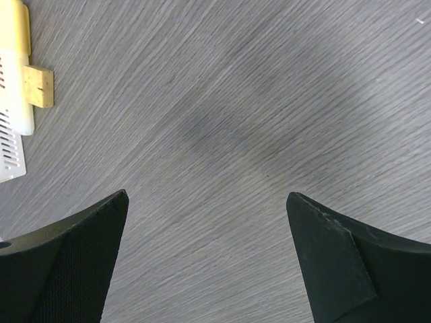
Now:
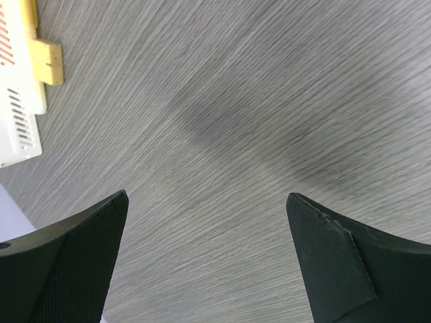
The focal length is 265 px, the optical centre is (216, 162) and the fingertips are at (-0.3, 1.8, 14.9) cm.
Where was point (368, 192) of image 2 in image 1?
[331, 201]
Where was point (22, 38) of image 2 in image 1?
[14, 64]
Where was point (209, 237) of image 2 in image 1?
[193, 249]
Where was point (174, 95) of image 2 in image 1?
[161, 118]
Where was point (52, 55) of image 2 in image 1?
[44, 80]
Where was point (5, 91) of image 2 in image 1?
out of view
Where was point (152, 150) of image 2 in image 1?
[139, 168]
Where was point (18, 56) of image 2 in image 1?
[8, 81]
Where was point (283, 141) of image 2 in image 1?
[258, 158]
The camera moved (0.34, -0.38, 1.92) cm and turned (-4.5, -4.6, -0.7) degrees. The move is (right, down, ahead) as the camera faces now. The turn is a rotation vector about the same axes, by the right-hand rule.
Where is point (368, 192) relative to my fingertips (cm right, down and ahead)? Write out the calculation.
Match in image 1: (331, 201)
Lens distortion: small
Corrected for the turn = (331, 201) rotated by (4.5, 4.6, 0.7) degrees = (356, 183)
Shift in x = 356 − 368 = -12 px
Pixels from centre = 356 − 216 = 140 px
Depth = (focal length × move right − pixels from centre × move ahead) / shift = (265 × 0.34 − 140 × 1.92) / (-12) = (90.1 − 268.8) / (-12) = -178.7 / (-12) = 14.9 cm
Right of the camera = (x − centre x) × depth / focal length = (368 − 216) × 14.9 / 265 = 8.5 cm
Down from the camera = (y − centre y) × depth / focal length = (192 − 162) × 14.9 / 265 = 1.7 cm
From the fingertips = (right, down, depth) − fingertips = (8.5, 1.7, 14.9) − (-0.3, 1.8, 14.9) = (8.8, -0.1, 0.0) cm
Between the fingers? no
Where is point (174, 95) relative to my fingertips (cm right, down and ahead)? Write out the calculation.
Match in image 1: (161, 118)
Lens distortion: small
Corrected for the turn = (161, 118) rotated by (4.5, 4.6, 0.7) degrees = (183, 96)
Shift in x = 183 − 174 = 9 px, too small to triangulate
Estimated depth ≈ 18.3 cm
Right of the camera = (x − centre x) × depth / focal length = (174 − 216) × 18.3 / 265 = -2.9 cm
Down from the camera = (y − centre y) × depth / focal length = (95 − 162) × 18.3 / 265 = -4.6 cm
From the fingertips = (right, down, depth) − fingertips = (-2.9, -4.6, 18.3) − (-0.3, 1.8, 14.9) = (-2.6, -6.4, 3.4) cm
Between the fingers? no
